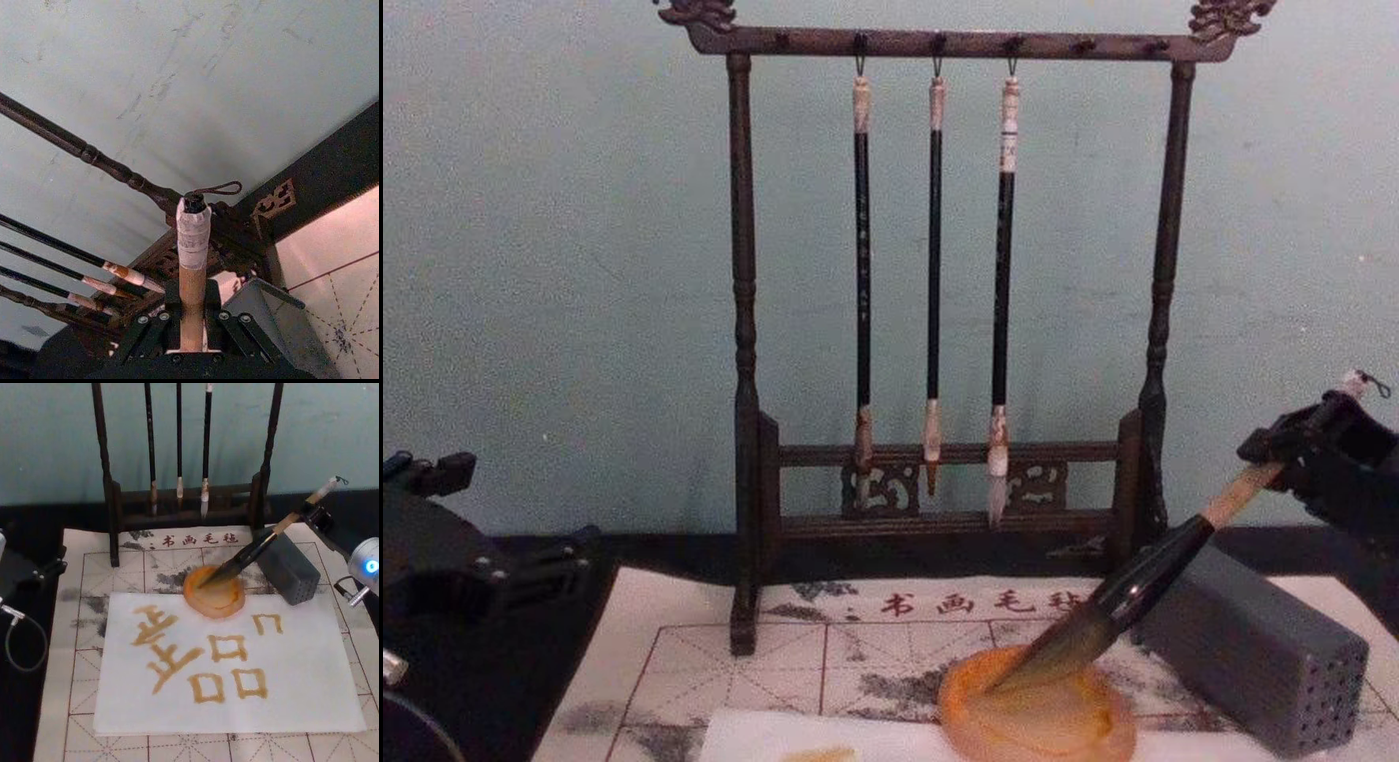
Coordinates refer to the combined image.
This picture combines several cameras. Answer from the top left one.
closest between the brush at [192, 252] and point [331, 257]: The brush at [192, 252]
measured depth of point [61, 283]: 23.9 inches
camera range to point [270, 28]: 10.4 inches
